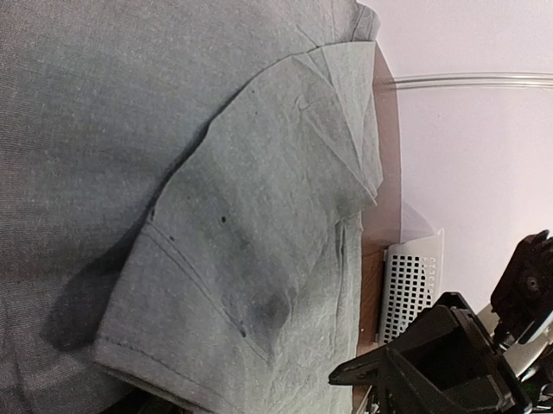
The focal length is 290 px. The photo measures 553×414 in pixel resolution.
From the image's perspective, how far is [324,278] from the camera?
23.8 centimetres

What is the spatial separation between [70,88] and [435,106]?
2.779ft

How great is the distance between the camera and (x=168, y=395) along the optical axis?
70 mm

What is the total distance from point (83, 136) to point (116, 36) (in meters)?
0.039

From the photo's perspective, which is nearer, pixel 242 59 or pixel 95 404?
pixel 95 404

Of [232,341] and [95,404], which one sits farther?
[232,341]

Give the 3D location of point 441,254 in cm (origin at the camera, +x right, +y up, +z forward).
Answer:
(25.4, -6.2, 41.9)

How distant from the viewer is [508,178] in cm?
60.7

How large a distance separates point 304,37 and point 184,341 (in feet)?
0.736

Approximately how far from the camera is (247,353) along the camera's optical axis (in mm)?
138

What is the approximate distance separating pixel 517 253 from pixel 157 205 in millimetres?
159

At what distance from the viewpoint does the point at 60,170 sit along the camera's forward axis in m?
0.066

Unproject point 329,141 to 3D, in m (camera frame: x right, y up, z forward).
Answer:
(0.038, 0.061, 0.235)

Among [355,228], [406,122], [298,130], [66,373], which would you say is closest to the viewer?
[66,373]

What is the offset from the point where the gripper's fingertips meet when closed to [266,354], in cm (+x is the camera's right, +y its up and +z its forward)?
(-1.1, -2.9, 6.4)

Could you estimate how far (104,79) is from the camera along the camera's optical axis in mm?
76

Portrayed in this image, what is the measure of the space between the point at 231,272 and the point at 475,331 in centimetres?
14.9

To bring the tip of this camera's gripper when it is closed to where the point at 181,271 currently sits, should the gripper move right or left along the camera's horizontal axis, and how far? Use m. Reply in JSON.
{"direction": "left", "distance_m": 0.039}

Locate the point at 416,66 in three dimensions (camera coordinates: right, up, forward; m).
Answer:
(0.347, 0.392, 0.643)

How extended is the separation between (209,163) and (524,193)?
810mm

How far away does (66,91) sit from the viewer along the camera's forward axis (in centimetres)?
6.5

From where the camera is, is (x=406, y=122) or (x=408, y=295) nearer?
(x=408, y=295)

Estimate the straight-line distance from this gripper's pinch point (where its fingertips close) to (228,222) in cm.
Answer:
7.0

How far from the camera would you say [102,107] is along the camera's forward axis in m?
0.077

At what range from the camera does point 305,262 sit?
0.676 ft

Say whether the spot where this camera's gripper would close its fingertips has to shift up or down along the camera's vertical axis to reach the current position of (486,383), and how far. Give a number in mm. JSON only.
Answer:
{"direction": "down", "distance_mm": 35}

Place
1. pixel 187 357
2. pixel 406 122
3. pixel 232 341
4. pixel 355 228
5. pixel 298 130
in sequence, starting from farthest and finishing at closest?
pixel 406 122
pixel 355 228
pixel 298 130
pixel 232 341
pixel 187 357
